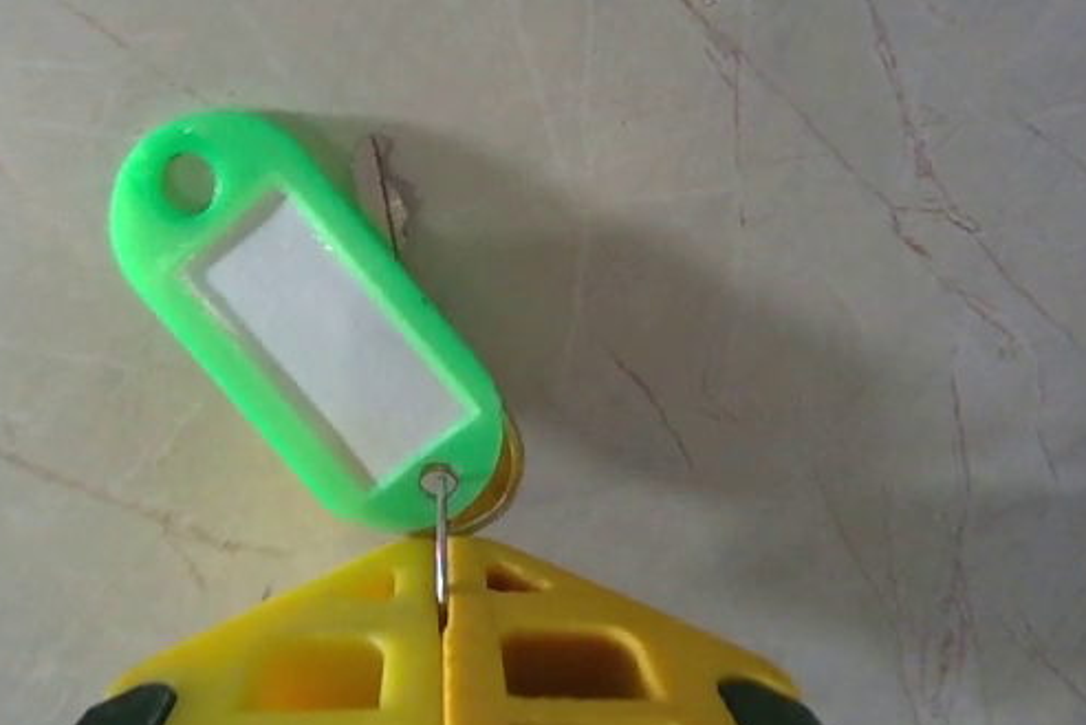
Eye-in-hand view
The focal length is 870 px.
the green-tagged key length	5.1 centimeters
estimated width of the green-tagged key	2.2 centimeters
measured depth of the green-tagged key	8.6 centimeters
